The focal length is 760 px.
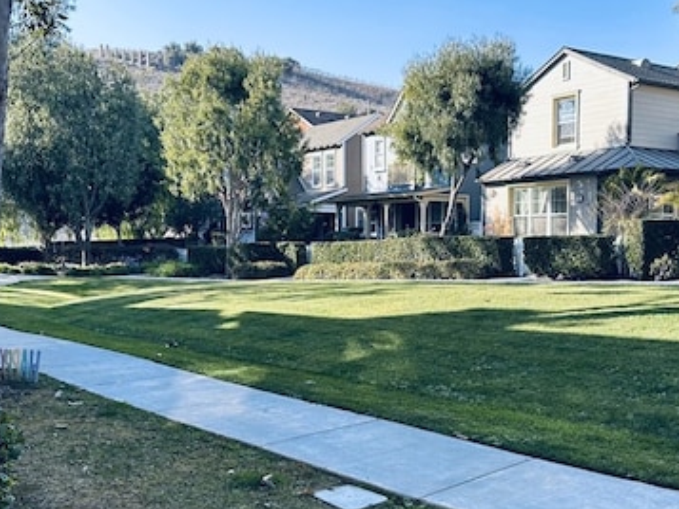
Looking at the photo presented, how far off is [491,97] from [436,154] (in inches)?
107

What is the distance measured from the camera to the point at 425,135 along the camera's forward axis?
26403 mm

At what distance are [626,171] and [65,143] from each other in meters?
23.2

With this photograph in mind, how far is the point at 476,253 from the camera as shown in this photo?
2266 cm

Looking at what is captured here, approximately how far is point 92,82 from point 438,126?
16.6 meters

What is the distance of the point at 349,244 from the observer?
1070 inches

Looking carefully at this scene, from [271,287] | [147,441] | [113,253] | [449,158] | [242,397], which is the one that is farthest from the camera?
[113,253]

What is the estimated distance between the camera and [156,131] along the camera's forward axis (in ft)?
130

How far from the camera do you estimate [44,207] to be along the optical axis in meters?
34.8

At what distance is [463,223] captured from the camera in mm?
33083

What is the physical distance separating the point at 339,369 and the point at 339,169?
31024mm

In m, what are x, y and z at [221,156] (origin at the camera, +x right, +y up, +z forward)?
(-4.49, 3.76, 30.04)

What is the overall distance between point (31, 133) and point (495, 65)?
19.8 m

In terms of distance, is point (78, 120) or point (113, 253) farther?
point (113, 253)

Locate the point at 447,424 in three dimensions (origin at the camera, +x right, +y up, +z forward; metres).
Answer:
(0.95, -1.49, 6.53)

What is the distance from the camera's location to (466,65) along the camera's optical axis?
84.3 ft

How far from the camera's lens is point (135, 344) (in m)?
12.2

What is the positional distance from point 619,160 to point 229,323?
15553 mm

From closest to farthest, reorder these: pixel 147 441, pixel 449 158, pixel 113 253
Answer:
pixel 147 441, pixel 449 158, pixel 113 253

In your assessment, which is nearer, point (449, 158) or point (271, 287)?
point (271, 287)

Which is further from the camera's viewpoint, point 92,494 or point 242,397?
point 242,397

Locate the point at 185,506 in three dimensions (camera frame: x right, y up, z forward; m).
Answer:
(-0.93, -1.54, 4.68)

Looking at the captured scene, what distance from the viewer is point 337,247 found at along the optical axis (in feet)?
90.1
